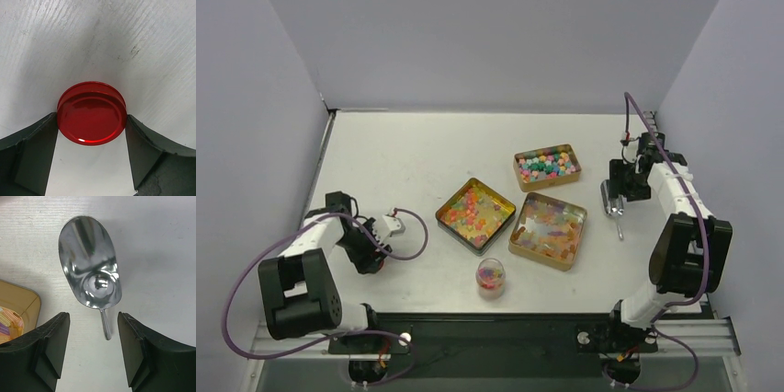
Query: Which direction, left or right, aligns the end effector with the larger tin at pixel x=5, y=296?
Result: left
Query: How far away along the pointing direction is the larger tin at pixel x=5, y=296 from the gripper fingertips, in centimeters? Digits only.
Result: 4.5
